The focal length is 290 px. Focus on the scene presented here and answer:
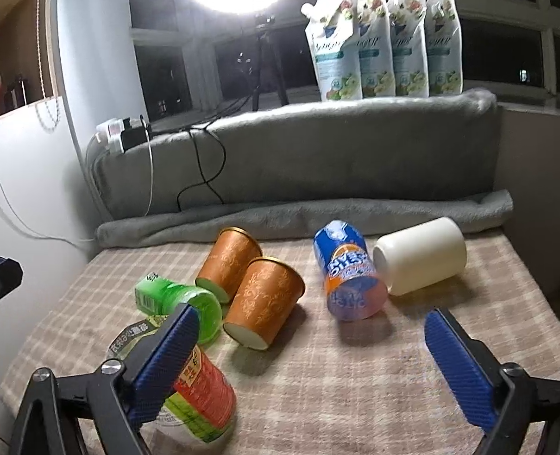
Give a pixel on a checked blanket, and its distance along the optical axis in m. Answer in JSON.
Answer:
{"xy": [354, 399], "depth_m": 0.211}

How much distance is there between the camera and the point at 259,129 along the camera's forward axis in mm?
440

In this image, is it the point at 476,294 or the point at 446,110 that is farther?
the point at 446,110

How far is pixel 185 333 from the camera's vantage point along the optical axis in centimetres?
9.7

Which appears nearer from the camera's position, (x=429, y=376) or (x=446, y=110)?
(x=429, y=376)

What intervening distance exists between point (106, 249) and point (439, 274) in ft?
2.182

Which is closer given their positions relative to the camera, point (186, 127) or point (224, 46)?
point (186, 127)

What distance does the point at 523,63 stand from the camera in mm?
742

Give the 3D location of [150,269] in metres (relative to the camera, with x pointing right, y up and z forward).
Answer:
(-0.233, -0.074, 0.472)

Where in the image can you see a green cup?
[179,306]

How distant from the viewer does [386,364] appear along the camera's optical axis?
0.232 m

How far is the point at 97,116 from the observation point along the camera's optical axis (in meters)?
0.613

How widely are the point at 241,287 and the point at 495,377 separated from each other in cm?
26.8

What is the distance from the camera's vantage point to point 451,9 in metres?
0.337

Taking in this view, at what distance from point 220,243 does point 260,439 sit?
0.249 metres

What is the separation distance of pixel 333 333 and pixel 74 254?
628 mm

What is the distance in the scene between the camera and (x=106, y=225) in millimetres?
576

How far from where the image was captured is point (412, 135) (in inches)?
15.06

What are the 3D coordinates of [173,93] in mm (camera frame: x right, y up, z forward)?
(-464, 563, 1066)

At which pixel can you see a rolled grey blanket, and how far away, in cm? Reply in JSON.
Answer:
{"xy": [308, 218], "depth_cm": 45.1}

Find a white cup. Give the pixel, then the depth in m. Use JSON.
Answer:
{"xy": [419, 255], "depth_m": 0.276}

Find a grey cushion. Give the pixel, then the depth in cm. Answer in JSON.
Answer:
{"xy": [308, 158], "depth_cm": 44.5}
